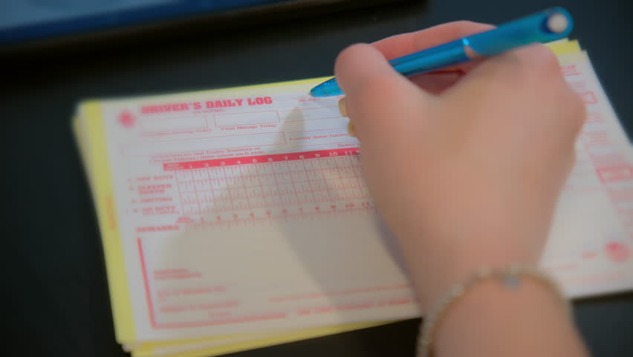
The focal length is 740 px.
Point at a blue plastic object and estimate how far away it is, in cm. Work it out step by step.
Pixel: (477, 45)
Endpoints: (310, 92), (570, 18)
Apparent size = √((570 - 310)² + (92 - 18)²) = 270 px
Actual size ≈ 13.0 cm
Distance = focal length × actual size / apparent size = 740 × 13.0 / 270 = 35.6 cm
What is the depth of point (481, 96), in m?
0.344
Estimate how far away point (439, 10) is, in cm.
48.7
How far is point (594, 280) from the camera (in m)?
0.390
